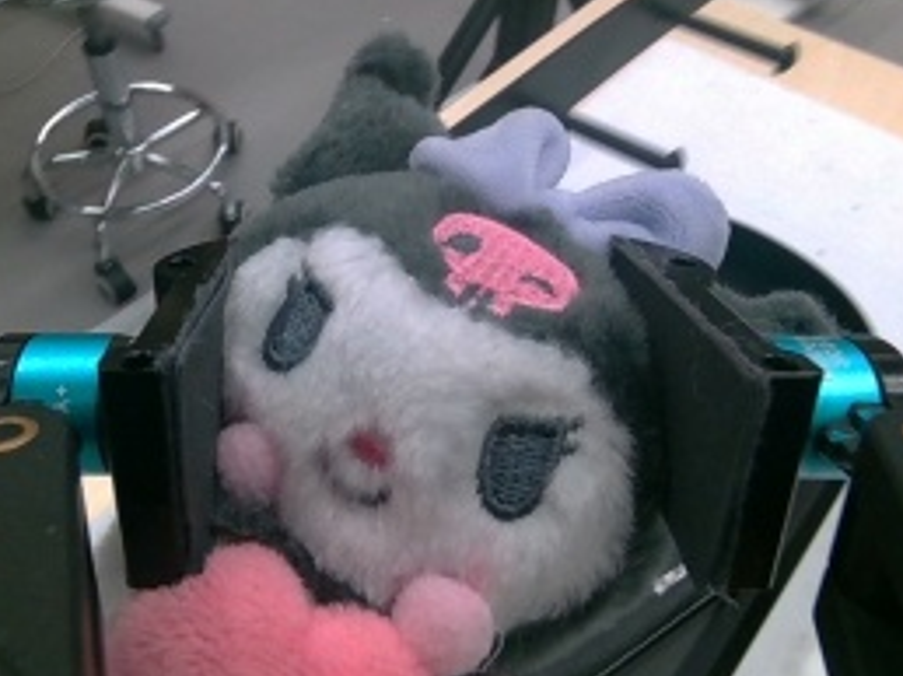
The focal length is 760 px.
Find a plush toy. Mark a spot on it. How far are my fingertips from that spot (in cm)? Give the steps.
Where the fingertips would meet: at (422, 341), depth ≈ 11.4 cm
Plush toy: at (435, 443), depth ≈ 8.5 cm
Forward = object depth − fingertip depth = 8.5 − 11.4 = -2.9 cm
Right of the fingertips ≈ -0.1 cm
Down from the fingertips ≈ 1.0 cm
Straight-line distance = √(forward² + right² + down²) = √((-2.9)² + (-0.1)² + 1.0²) = 3.1 cm
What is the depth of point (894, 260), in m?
0.407
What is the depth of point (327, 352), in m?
0.090
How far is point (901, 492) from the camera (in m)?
0.062
